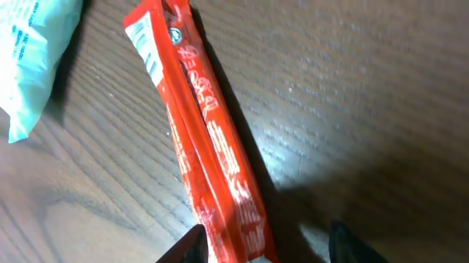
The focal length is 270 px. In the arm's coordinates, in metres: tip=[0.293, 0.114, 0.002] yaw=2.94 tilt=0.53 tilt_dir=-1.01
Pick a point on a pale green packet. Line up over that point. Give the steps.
Pale green packet: pixel (39, 21)
Going straight down, the gripper lands at: (270, 237)
Error right in the picture ≈ -0.116 m
Error up in the picture ≈ 0.094 m
Picture right, in the arm's axes = (cos(yaw), sin(yaw)) = (cos(2.94), sin(2.94)) = (-0.980, 0.200)
Picture up, in the arm's axes = (-sin(yaw), cos(yaw)) = (-0.200, -0.980)
Move = error right × picture right + error up × picture up = -0.116 × (-0.980, 0.200) + 0.094 × (-0.200, -0.980) = (0.095, -0.115) m
Goal = tip + move = (0.293, 0.114) + (0.095, -0.115) = (0.388, -0.001) m
Distance to move = √(0.095² + (-0.115)²) = 0.149 m
Already lined up (within 0.02 m)? 0.149 ≥ 0.02, so no
